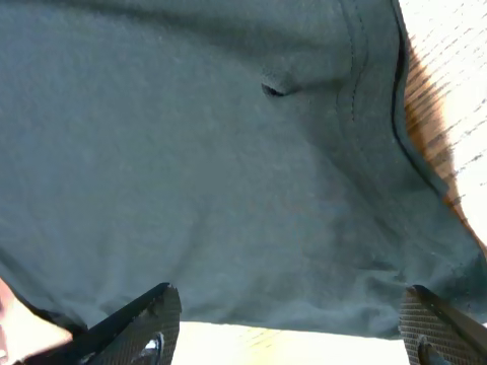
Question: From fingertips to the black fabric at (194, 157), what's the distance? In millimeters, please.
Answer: 127

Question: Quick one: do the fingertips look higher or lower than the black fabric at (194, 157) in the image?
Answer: lower

